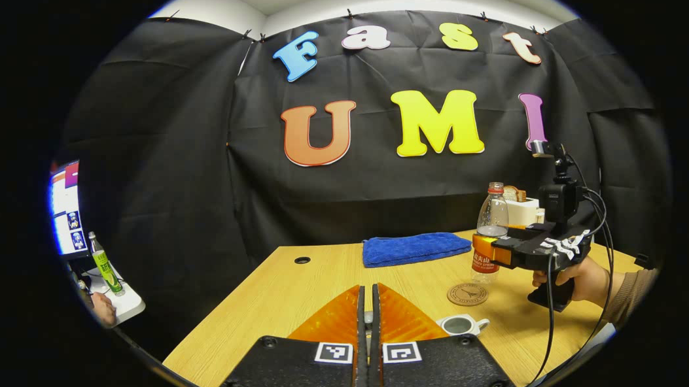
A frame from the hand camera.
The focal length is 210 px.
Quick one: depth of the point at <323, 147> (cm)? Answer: 77.4 centimetres
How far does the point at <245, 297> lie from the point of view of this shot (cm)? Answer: 40.1 centimetres
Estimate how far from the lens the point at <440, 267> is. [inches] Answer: 19.3 inches
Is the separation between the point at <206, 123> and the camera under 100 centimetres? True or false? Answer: true
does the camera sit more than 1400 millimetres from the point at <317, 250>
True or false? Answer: false
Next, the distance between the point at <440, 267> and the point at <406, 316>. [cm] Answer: 48.4 centimetres
